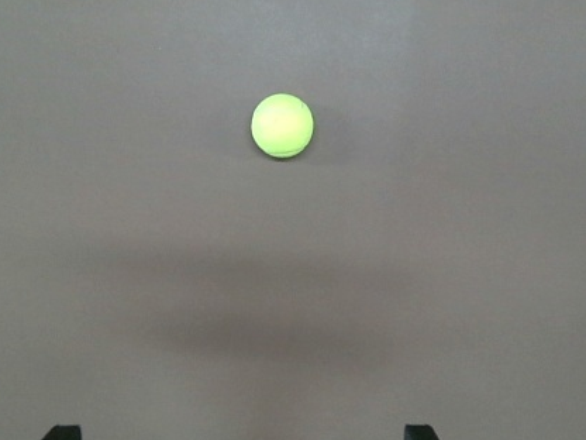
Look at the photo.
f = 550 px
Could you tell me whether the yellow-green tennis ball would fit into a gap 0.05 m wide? No
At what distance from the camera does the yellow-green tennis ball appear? 0.56 m
